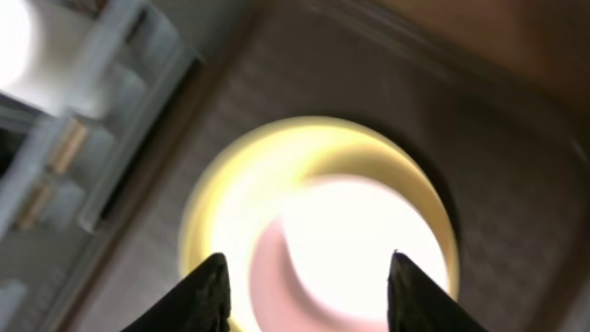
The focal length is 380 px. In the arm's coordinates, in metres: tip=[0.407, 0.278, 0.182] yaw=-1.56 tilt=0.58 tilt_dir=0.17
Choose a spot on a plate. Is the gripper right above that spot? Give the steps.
Plate: at (214, 219)
Where the gripper would land: (330, 230)
Gap right in the image ≈ -0.084 m
Gap up in the image ≈ 0.007 m
Image right, in the arm's axes = (cos(yaw), sin(yaw)) = (cos(-1.56), sin(-1.56)) = (0.011, -1.000)
Image up, in the arm's axes = (-sin(yaw), cos(yaw)) = (1.000, 0.011)
Move = gap right × image right + gap up × image up = -0.084 × (0.011, -1.000) + 0.007 × (1.000, 0.011) = (0.006, 0.084) m
Target = tip + move = (0.407, 0.278) + (0.006, 0.084) = (0.413, 0.362) m
Distance to move = √(0.006² + 0.084²) = 0.084 m
Lined up (within 0.02 m)? 0.084 ≥ 0.02, so no
